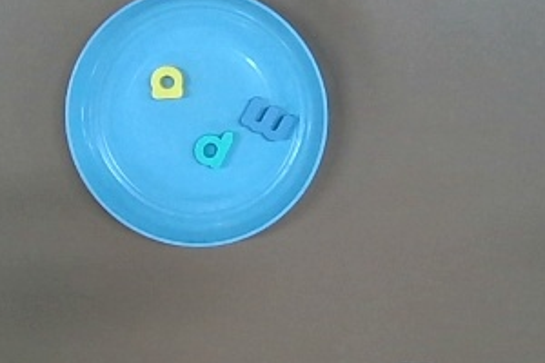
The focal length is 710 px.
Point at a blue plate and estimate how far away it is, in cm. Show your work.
Location: (128, 164)
Edge pixels: (104, 23), (290, 209)
Size in pixels = √((290 − 104)² + (209 − 23)²) = 263 px
Actual size ≈ 19.8 cm
Depth = focal length × actual size ÷ size in pixels = 710 × 19.8 ÷ 263 = 53.5 cm
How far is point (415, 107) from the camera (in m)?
0.547
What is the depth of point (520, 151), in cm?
54.7
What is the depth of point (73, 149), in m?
0.536
